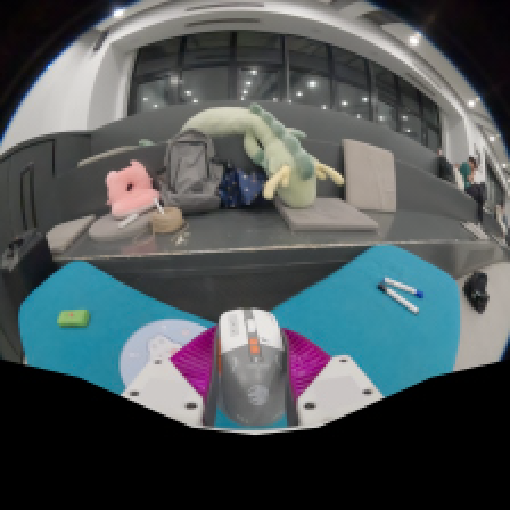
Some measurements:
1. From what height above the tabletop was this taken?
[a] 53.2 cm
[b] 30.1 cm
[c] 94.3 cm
[b] 30.1 cm
